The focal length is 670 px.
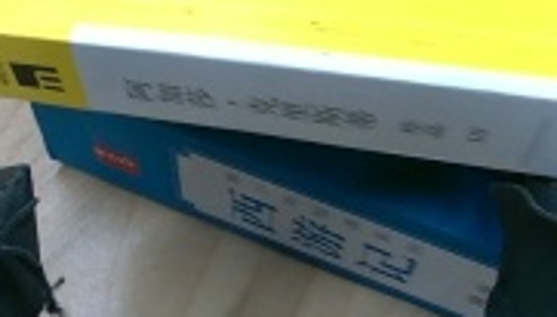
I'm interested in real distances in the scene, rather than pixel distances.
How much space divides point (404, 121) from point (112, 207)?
3.23 inches

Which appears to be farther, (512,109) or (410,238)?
(410,238)

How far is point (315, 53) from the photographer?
0.08 m

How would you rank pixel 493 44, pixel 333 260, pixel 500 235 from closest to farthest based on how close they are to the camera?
pixel 493 44 → pixel 500 235 → pixel 333 260

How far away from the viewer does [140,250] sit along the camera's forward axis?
13.9 cm

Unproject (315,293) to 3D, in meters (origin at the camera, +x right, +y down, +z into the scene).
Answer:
(0.007, 0.027, 0.134)

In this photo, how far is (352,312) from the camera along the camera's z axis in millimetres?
132

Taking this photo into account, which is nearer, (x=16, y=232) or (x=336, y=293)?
(x=16, y=232)

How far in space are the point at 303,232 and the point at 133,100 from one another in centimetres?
4.9

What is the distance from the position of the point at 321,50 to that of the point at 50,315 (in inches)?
3.33

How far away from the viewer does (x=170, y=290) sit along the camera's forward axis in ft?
0.44

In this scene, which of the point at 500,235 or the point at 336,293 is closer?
the point at 500,235

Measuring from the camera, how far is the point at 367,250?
12.3cm

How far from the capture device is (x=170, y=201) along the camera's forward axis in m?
0.14

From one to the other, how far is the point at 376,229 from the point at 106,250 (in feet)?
0.19

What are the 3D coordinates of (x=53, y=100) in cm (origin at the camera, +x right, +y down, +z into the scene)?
(-3.2, -0.8, 9.3)

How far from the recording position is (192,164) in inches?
4.99

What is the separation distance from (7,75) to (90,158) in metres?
0.05

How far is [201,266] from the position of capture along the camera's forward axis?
0.14 m

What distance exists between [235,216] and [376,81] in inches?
2.46

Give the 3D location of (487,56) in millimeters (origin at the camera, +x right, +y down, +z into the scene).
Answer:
(22, -11, 75)

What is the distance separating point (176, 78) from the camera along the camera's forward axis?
87 millimetres

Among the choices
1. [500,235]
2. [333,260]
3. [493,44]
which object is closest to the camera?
[493,44]
